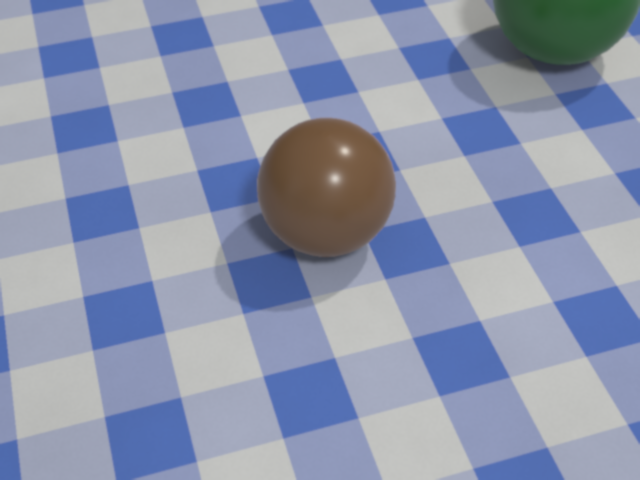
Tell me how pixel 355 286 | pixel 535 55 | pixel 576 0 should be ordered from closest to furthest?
1. pixel 355 286
2. pixel 576 0
3. pixel 535 55

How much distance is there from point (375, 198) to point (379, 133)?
0.215 feet

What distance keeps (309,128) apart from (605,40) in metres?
0.12

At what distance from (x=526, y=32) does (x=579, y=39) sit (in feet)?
0.06

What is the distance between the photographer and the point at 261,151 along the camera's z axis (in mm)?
322

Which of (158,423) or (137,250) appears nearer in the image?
(158,423)

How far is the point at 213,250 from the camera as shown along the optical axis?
0.29 metres

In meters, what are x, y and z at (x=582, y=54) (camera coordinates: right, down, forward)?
(0.089, -0.063, 0.331)

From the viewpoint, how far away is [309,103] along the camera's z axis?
0.34m

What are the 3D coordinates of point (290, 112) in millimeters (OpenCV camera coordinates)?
(-10, -44, 336)

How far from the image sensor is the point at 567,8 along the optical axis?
31.7 centimetres

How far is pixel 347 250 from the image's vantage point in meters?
0.28

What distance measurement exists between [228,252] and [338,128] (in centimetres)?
5.2

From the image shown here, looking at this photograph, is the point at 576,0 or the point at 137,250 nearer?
the point at 137,250

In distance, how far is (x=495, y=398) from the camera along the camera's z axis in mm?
255

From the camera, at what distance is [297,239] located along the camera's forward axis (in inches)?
10.66

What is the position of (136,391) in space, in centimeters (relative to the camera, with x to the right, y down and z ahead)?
(-4.8, 4.0, 25.8)

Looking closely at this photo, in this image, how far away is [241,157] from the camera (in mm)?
320

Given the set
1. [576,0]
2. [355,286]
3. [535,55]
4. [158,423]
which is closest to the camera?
[158,423]

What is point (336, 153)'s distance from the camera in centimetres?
26.3

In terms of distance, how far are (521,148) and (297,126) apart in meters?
0.09

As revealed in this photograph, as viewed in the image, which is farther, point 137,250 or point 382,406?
point 137,250
